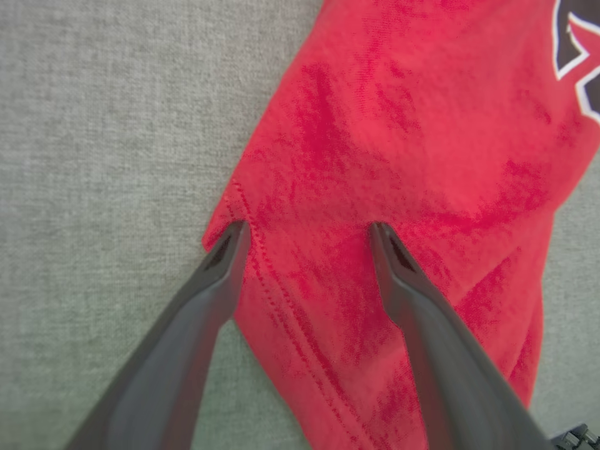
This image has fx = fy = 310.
jersey position in the image	402,124
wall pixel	not in frame
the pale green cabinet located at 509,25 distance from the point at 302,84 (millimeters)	no pale green cabinet in this image
depth reading for the point at 430,127 (millimeters)	111
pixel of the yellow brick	can't see any yellow brick
